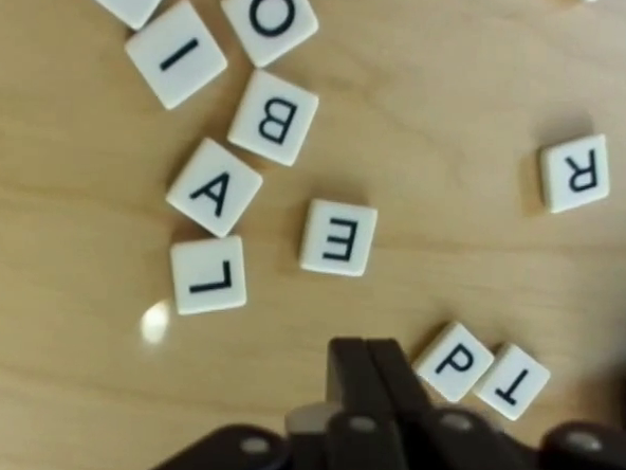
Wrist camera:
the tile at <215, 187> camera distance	19.6 cm
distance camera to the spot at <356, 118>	20.9 cm
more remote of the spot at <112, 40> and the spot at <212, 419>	The spot at <212, 419>
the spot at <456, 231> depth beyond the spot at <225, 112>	3.0 cm
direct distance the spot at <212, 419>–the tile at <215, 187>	6.6 cm
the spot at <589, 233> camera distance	24.1 cm
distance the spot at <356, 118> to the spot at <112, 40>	6.6 cm
